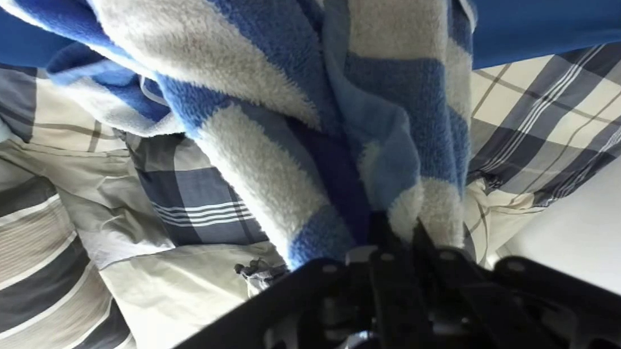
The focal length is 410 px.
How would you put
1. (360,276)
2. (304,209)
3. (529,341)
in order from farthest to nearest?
(304,209), (360,276), (529,341)

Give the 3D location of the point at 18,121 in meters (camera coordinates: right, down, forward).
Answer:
(-0.385, -0.069, 0.561)

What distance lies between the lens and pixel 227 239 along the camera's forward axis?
25.71 inches

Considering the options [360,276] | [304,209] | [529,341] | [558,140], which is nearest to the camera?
[529,341]

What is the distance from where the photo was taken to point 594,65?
719mm

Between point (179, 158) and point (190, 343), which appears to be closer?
point (190, 343)

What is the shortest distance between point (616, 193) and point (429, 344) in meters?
1.075

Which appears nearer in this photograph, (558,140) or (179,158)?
(179,158)

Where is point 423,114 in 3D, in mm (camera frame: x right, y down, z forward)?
(43, -23, 158)

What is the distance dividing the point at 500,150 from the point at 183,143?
595 mm

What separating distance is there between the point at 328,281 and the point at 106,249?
64.3cm

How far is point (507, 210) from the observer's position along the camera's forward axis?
3.105ft

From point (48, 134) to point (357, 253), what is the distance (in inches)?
23.25

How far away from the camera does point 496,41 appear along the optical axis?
0.617 meters

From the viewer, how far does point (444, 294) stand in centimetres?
10.8

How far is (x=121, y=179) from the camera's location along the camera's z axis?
0.655 m

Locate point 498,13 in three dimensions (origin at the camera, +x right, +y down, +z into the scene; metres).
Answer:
(0.268, -0.230, 0.590)

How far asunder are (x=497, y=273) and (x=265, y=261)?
530mm

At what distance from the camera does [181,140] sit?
59.3 cm

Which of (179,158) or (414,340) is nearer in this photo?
(414,340)

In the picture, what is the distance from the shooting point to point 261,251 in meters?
0.653

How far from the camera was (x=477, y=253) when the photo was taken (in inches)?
34.40

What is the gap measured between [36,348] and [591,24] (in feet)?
3.087
